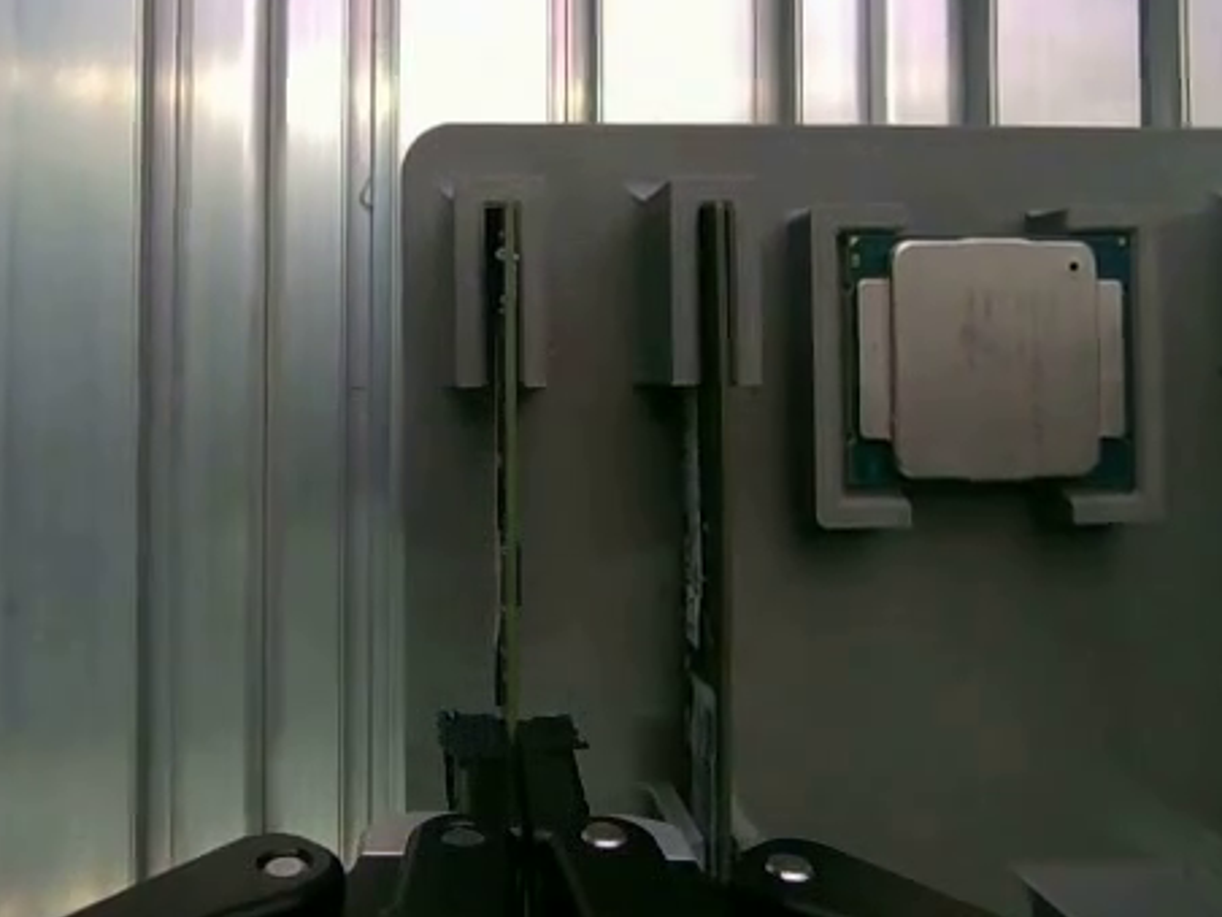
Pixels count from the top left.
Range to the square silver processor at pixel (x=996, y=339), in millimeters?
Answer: 188 millimeters
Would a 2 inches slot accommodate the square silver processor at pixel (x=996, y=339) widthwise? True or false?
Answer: True
